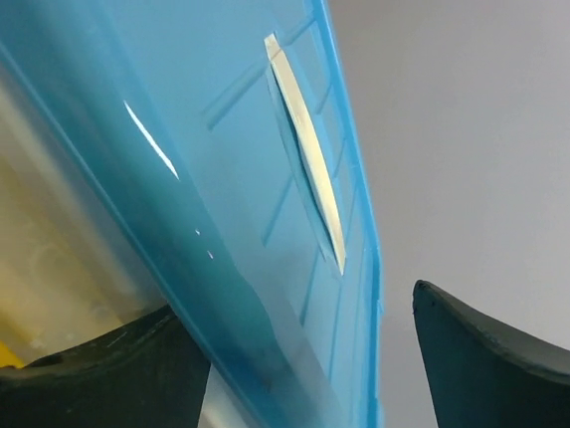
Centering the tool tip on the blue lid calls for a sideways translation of 3.4 cm to the left.
